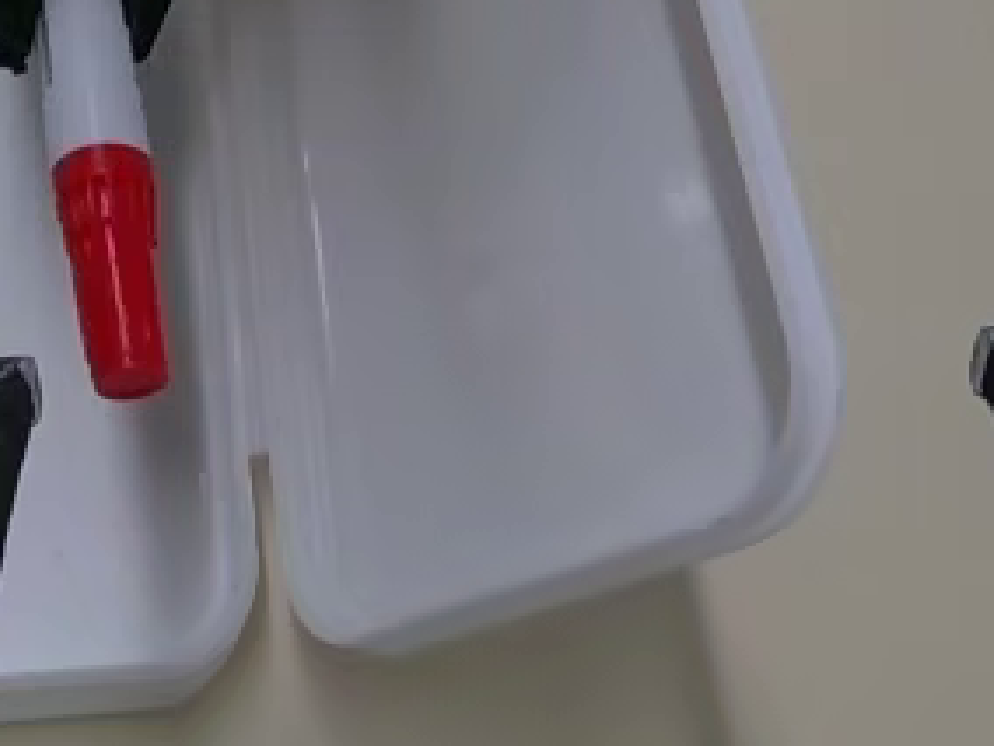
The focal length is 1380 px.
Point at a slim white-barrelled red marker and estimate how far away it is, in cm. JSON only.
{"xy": [92, 99], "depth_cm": 18.2}
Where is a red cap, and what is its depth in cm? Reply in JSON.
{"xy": [106, 187], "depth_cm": 17.7}
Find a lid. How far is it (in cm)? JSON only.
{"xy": [488, 267], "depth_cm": 18.7}
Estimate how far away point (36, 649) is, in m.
0.20
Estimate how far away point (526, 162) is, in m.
0.18
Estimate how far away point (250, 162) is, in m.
0.24
